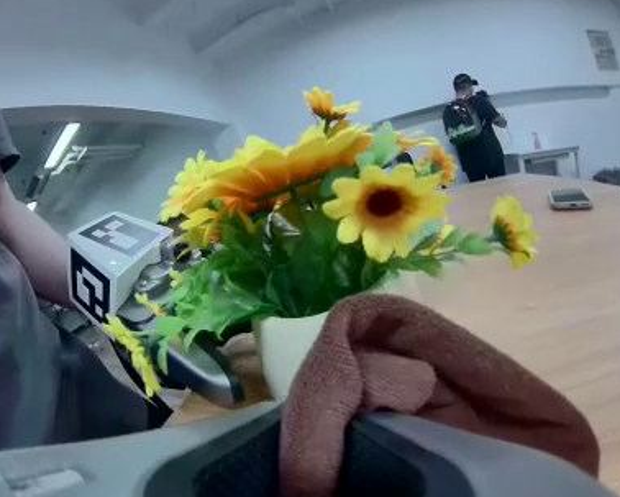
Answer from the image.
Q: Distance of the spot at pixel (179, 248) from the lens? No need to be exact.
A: 22 cm.
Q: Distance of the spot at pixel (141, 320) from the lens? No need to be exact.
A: 16 cm.
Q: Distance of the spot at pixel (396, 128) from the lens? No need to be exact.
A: 278 cm.
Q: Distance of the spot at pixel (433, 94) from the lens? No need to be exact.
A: 249 cm.
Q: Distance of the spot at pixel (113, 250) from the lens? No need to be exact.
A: 17 cm.
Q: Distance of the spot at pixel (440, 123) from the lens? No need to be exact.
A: 260 cm.
